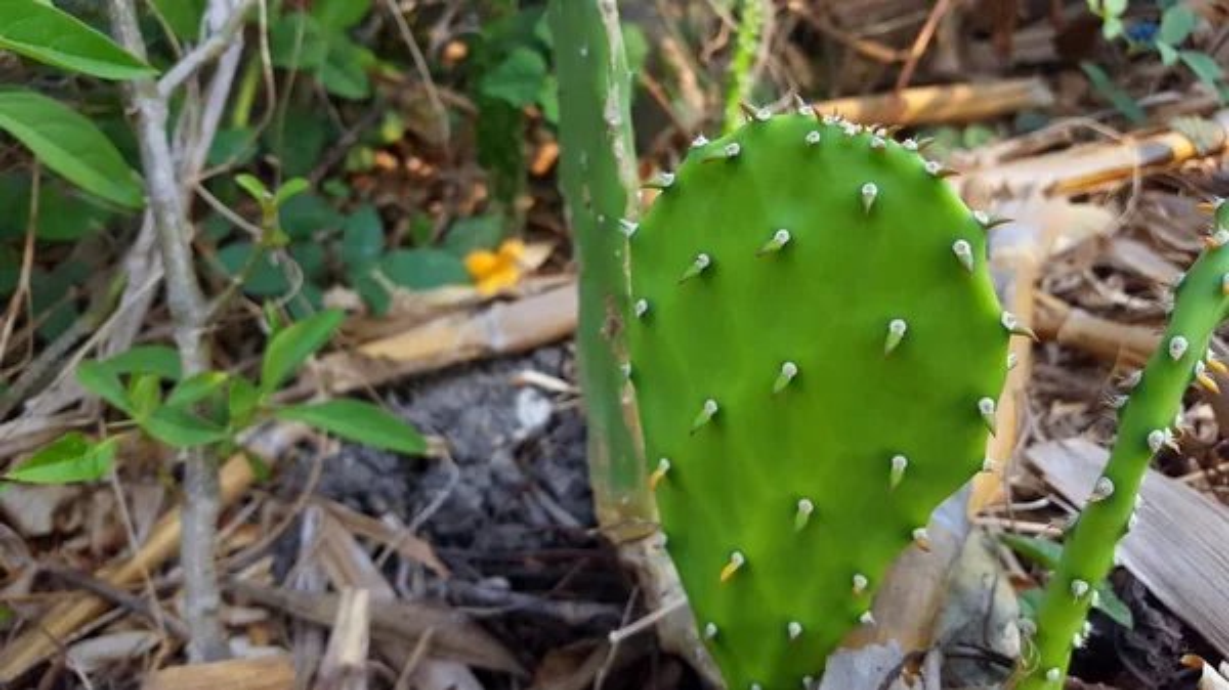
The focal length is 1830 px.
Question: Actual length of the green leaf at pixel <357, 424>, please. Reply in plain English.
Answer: The overall length of the green leaf at pixel <357, 424> works out to 0.054 metres.

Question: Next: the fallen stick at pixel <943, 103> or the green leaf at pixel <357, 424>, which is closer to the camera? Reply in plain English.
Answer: Between the green leaf at pixel <357, 424> and the fallen stick at pixel <943, 103>, the nearer to the camera turns out to be the green leaf.

